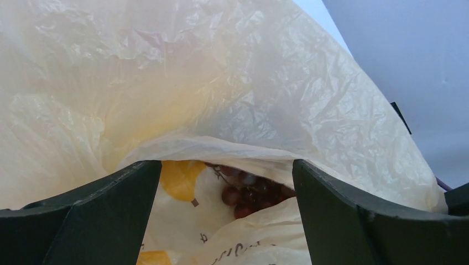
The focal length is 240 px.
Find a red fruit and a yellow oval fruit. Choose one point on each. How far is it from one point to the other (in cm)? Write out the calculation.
Red fruit: pixel (230, 193), depth: about 24.6 cm
Yellow oval fruit: pixel (180, 171), depth: about 23.2 cm
Gap in the image plane: about 5.5 cm
Depth gap = 24.6 - 23.2 = 1.4 cm
Distance = sqrt(gap in the image plane^2 + depth gap^2) = sqrt(5.5^2 + 1.4^2) = 5.7 cm
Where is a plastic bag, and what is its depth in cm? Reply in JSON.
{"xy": [207, 80], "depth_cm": 24.6}
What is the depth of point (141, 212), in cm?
12.1
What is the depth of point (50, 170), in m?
0.178
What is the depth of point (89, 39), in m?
0.214
